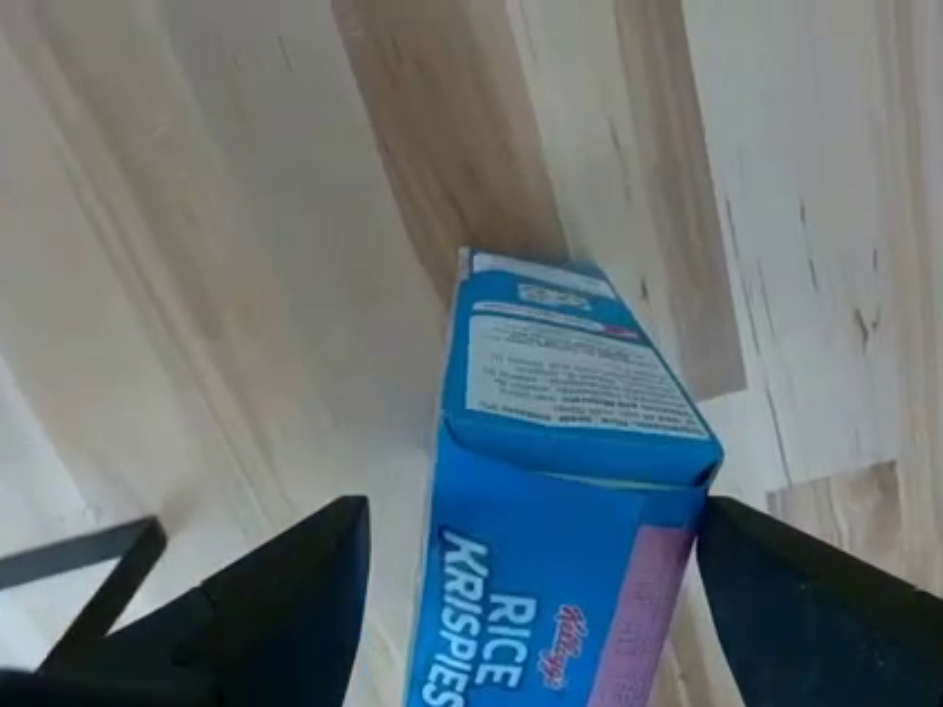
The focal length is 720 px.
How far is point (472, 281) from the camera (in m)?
0.169
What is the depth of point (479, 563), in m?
0.104
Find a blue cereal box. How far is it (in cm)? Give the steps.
Pixel: (579, 447)
Opposite edges: (429, 513), (689, 545)
Apparent span = √((689 − 429)² + (545 − 513)²) = 262 px
Real span ≈ 3.8 cm
Distance = focal length × real span ÷ apparent span = 720 × 3.8 ÷ 262 = 10.4 cm
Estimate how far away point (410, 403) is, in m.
0.232
